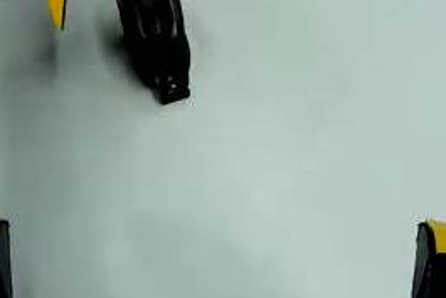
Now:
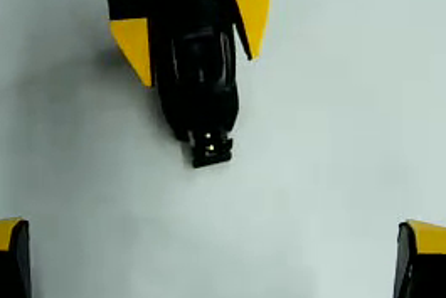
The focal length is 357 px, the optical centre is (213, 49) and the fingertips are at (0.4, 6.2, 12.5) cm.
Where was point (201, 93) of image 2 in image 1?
[160, 41]
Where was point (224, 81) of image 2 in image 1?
[176, 32]
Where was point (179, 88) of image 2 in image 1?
[144, 43]
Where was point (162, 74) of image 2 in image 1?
[129, 32]
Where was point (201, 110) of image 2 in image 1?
[161, 56]
